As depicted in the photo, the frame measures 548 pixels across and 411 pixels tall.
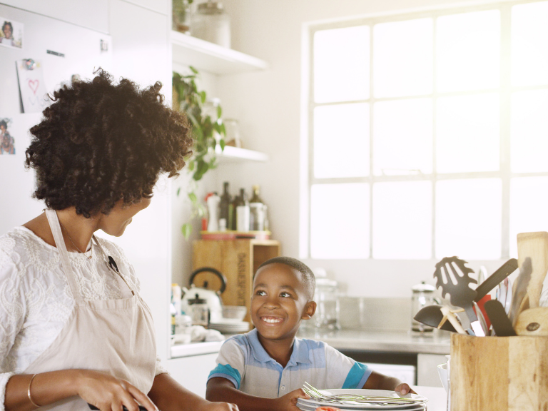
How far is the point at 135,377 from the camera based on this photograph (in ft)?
3.99

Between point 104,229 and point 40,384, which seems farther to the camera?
point 104,229

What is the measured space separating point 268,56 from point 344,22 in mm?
474

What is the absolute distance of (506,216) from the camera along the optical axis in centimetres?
334

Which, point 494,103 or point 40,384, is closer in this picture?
point 40,384

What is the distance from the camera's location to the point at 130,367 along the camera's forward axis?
1.21 meters

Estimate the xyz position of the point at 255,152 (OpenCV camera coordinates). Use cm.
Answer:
(-11, -30, 368)

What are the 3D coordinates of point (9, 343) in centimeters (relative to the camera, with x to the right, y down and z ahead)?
(-42, 22, 104)

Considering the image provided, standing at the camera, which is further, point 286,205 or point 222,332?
point 286,205

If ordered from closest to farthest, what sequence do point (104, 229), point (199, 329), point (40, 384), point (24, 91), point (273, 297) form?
point (40, 384) < point (104, 229) < point (273, 297) < point (24, 91) < point (199, 329)

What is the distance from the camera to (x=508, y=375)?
876mm

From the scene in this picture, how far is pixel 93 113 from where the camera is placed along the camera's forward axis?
1149 millimetres

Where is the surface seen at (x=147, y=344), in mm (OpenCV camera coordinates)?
(-246, 269, 1276)

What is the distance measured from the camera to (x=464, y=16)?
3.48 meters

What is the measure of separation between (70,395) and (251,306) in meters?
0.64

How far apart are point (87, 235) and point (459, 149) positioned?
263cm

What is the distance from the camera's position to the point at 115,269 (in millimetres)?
1317

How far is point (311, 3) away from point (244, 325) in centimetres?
185

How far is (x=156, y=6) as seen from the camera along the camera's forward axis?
2.74 m

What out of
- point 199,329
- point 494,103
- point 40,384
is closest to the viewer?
point 40,384

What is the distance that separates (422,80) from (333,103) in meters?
0.51

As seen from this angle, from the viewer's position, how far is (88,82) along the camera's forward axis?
1192 mm

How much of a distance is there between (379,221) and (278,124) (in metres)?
0.79
